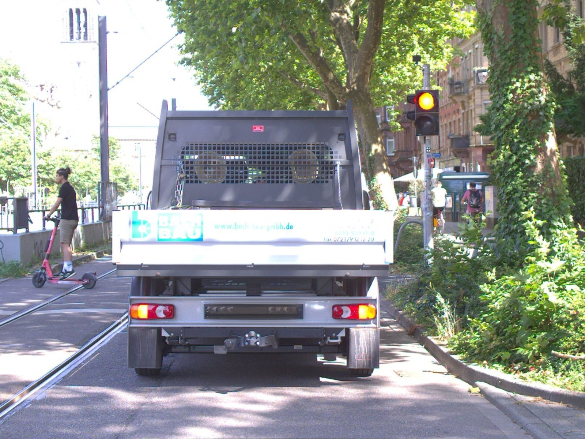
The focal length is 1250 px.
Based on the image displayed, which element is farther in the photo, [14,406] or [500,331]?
[500,331]

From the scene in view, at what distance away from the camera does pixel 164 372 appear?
10037mm

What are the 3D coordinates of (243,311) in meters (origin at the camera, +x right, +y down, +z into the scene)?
(-0.38, 0.70, 9.62)

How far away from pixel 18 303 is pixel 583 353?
10.3 m

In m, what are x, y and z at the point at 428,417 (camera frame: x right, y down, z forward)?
(0.96, 1.38, 8.82)

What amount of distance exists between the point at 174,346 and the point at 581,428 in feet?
10.6

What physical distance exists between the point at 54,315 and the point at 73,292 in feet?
13.9

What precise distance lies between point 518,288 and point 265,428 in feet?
10.2

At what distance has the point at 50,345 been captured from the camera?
12.6m

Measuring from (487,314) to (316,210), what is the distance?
7.84ft

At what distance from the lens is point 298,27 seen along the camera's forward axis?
1211 inches

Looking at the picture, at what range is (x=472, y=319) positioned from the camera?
42.8 feet

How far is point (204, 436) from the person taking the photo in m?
7.90

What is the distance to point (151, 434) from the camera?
816 centimetres

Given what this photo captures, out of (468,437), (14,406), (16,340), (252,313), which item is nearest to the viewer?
(468,437)

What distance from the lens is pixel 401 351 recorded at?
12.3 metres

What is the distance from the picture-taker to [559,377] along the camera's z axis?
9.37 metres

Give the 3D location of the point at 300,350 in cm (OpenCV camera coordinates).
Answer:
(7, 108, 1043)

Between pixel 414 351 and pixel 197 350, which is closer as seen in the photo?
pixel 197 350

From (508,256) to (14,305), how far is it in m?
7.54

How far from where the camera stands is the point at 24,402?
930 centimetres

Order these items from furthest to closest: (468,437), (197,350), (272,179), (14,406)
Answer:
(272,179) > (197,350) > (14,406) > (468,437)

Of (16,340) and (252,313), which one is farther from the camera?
(16,340)
